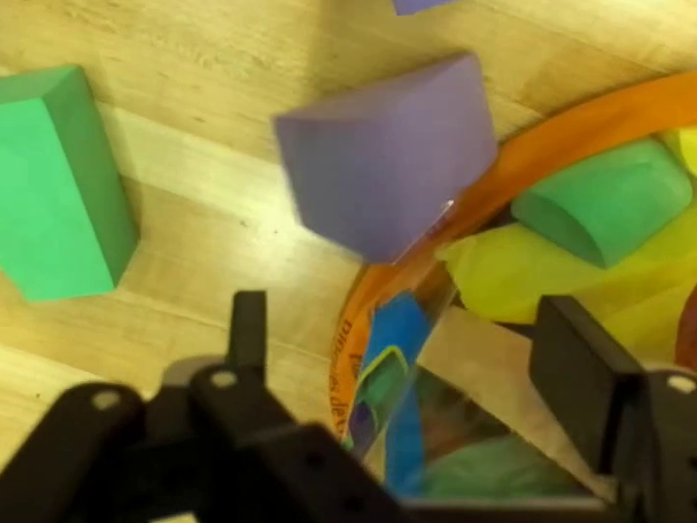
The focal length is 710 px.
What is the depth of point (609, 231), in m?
0.206
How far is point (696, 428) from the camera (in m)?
0.105
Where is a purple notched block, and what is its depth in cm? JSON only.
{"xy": [391, 146], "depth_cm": 21.3}
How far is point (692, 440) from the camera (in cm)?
9.9
